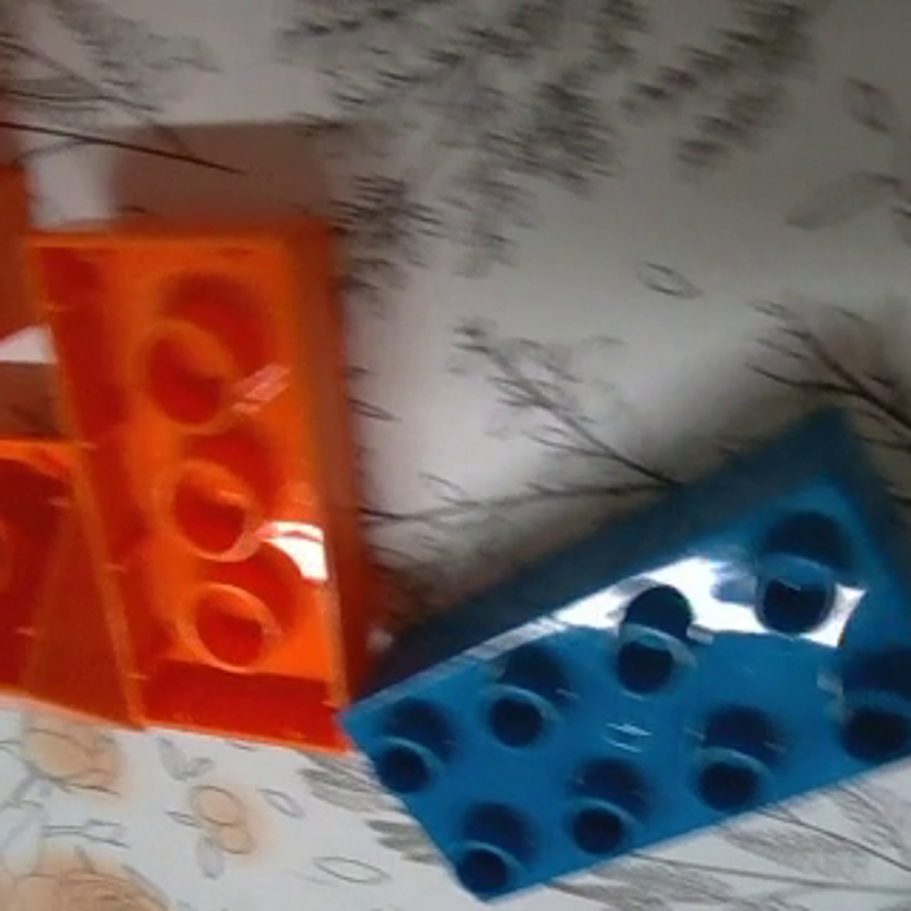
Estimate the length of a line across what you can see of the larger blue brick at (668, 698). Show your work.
Real span: about 3.4 cm
Opposite edges: (585, 540), (732, 819)
Span in pixels = sqrt((732 - 585)^2 + (819 - 540)^2) = 315 px
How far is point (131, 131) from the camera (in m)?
0.123
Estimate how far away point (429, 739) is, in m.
0.125
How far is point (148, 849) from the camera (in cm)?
18.3
